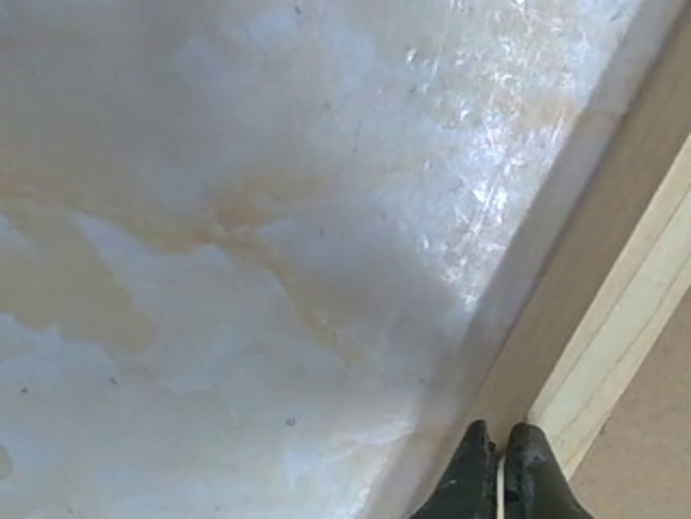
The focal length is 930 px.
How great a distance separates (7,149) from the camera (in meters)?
0.123

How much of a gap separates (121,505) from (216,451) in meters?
0.017

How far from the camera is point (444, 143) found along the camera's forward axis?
5.28 inches

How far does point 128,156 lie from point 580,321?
2.66 inches

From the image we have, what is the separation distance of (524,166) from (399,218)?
20mm

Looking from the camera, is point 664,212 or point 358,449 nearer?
point 664,212

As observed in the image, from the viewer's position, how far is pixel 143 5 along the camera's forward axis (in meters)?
0.118

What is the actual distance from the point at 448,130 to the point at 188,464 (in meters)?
0.067

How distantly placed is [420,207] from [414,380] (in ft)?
0.103

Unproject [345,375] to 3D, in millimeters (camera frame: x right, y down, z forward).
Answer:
(0, 19, 150)

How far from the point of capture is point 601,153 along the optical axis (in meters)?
0.140

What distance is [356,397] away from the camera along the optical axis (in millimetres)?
153

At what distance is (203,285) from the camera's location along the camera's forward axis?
13.7 cm

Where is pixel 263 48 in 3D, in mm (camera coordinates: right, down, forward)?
(-10, -26, 123)

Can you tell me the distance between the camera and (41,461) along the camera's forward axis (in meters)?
0.146

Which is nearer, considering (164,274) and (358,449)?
(164,274)

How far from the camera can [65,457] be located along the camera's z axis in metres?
0.146

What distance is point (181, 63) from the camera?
122 mm

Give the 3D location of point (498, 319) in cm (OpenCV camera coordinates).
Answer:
(2.5, 1.0, 15.1)

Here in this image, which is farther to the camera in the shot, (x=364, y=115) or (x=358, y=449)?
(x=358, y=449)

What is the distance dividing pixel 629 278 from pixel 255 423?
0.063m
